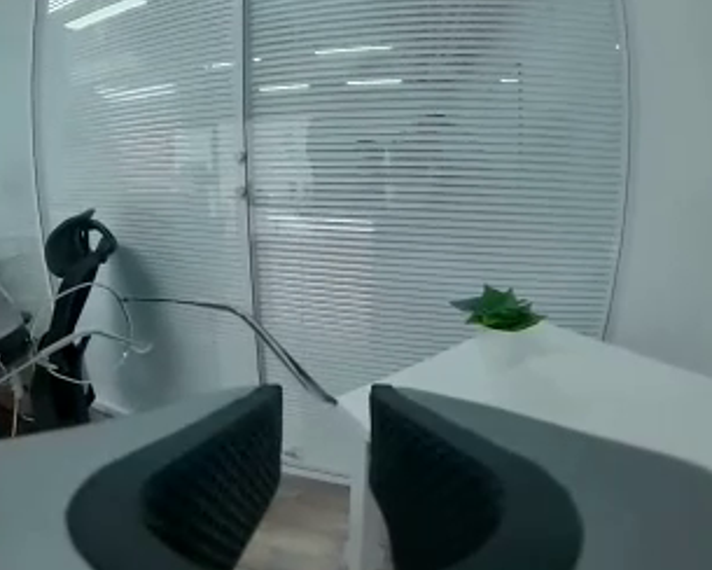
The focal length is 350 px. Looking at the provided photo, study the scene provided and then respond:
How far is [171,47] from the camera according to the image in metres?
0.883

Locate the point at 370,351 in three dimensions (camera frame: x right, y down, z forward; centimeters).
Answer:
(4.3, 20.1, 108.0)

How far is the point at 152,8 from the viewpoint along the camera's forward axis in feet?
2.771

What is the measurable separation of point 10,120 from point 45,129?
36.1cm

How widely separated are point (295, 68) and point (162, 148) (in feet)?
1.752

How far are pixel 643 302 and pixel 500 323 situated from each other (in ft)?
1.609

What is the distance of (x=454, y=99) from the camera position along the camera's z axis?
0.797 metres

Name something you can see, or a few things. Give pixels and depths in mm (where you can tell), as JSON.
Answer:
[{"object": "small green plant", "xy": [500, 309], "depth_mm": 699}, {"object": "glasses", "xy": [192, 304]}]

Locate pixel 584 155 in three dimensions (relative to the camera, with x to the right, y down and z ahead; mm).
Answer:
(583, -299, 775)

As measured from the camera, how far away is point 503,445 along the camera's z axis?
0.251ft

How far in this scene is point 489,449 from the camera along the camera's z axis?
0.075 m

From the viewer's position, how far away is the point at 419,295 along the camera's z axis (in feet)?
3.245

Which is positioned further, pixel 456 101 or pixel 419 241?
pixel 419 241

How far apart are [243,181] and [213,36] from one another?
0.471m

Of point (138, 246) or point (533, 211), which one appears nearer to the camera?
point (533, 211)

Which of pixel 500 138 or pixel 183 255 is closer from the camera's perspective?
pixel 500 138

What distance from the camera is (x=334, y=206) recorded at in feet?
3.125

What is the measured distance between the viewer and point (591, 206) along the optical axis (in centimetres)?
81.3
